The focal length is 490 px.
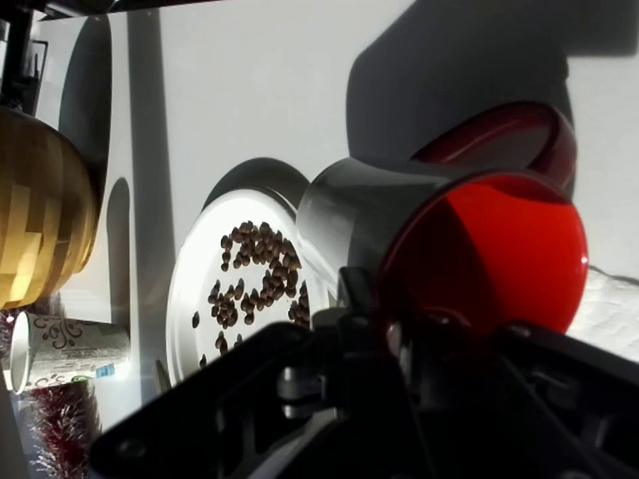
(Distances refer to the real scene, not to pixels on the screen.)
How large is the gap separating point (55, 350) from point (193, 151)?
10.44 inches

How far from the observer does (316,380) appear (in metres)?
0.123

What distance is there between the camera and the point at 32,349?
499mm

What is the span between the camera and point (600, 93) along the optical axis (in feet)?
0.737

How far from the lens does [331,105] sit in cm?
35.6

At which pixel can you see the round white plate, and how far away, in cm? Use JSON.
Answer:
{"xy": [198, 273], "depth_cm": 46.7}

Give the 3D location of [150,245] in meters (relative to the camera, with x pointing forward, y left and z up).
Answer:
(0.581, 0.206, -0.007)

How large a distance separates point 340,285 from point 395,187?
0.042 m

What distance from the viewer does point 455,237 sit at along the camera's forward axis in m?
0.217

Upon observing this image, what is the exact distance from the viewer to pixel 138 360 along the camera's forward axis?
0.573 m

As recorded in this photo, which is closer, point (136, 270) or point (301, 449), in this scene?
point (301, 449)

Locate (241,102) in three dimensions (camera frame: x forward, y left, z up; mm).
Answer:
(449, 72, 127)

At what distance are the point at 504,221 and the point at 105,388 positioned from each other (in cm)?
61.5

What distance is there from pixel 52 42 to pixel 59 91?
0.573 feet

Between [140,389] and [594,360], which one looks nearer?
[594,360]

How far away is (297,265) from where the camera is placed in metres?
0.361

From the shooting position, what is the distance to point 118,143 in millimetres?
693

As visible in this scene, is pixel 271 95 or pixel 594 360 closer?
pixel 594 360
